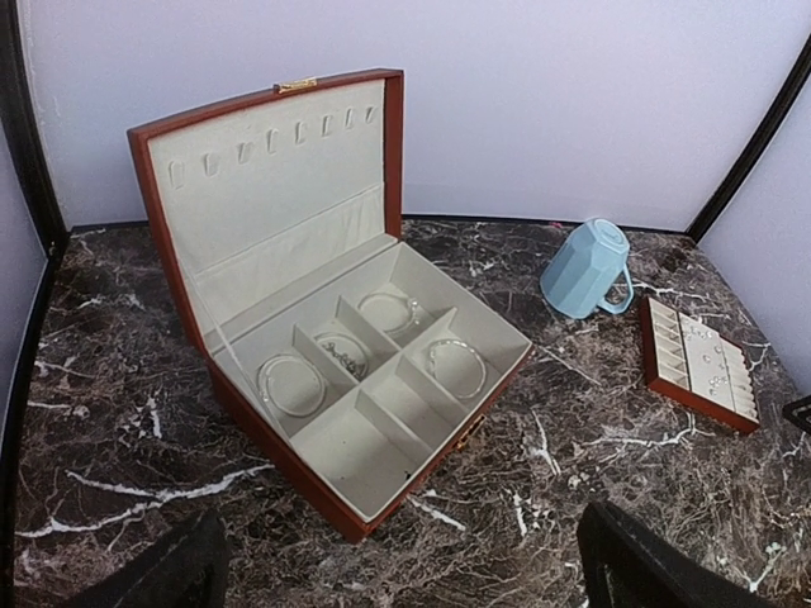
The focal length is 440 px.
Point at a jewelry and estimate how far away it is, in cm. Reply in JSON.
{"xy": [299, 374], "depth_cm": 37.4}
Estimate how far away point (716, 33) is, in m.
0.451
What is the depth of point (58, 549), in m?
0.223
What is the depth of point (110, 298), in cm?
38.1
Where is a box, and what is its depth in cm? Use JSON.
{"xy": [299, 184], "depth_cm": 32.9}
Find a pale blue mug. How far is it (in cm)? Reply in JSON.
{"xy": [584, 269], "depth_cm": 47.0}
